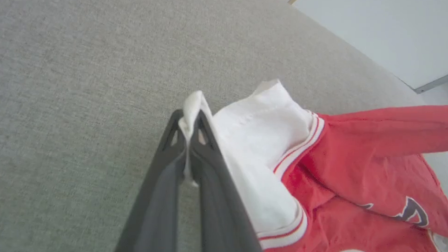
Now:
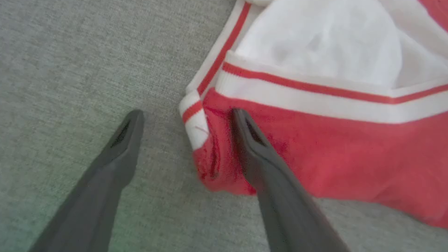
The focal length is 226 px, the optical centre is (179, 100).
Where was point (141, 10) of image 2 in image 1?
[84, 18]
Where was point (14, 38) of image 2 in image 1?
out of view
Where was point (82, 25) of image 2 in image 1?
[43, 21]
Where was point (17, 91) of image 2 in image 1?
out of view
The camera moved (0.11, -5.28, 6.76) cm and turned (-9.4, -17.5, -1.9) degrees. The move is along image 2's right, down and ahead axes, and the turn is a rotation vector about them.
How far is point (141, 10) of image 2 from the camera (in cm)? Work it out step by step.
Same point in image 1: (84, 18)
Lens distortion: small
With the camera's turn undone = (84, 18) rotated by (9.4, 17.5, 1.9) degrees = (157, -21)
Shift in y = -21 - 10 = -31 px
Pixels from centre = -21 - 100 = -121 px
Depth = (focal length × move down - pixels from centre × move ahead) / shift = (226 × (-5.28) - (-121) × 6.76) / (-31) = (-1193.28 - (-817.96)) / (-31) = -375.32 / (-31) = 12.1 cm
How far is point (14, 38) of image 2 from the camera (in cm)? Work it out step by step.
Same point in image 1: out of view, so can't triangulate
Depth by eye ≈ 10.2 cm
